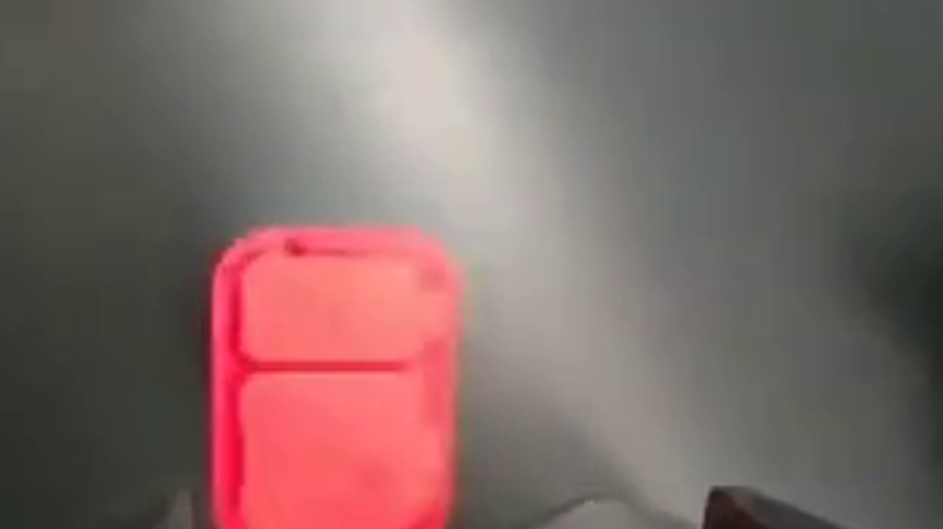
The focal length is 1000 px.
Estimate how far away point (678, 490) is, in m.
0.29
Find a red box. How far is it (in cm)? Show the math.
Pixel: (335, 298)
Opposite edges: (211, 392), (452, 392)
Apparent size = 452 - 211 = 241 px
True size ≈ 4.7 cm
Depth = focal length × true size / apparent size = 1000 × 4.7 / 241 = 19.5 cm
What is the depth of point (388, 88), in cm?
26.7
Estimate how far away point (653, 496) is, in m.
0.29
